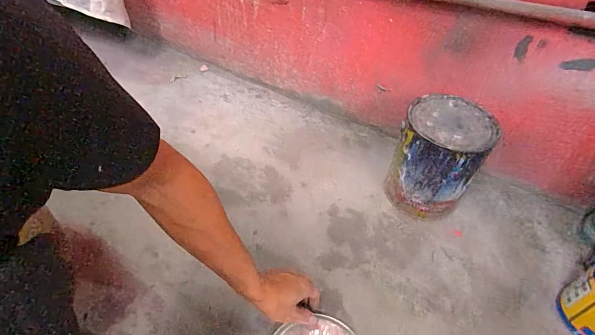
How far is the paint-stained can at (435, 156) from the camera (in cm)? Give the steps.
Endpoints: (468, 100), (398, 209)
Physical span ≈ 26.7 cm
Span in the image = √((468 - 398)² + (209 - 100)²) = 130 px
Focal length ≈ 340 px
Distance from the camera = focal length · physical span / span in the image = 340 · 26.7 / 130 = 69.8 cm
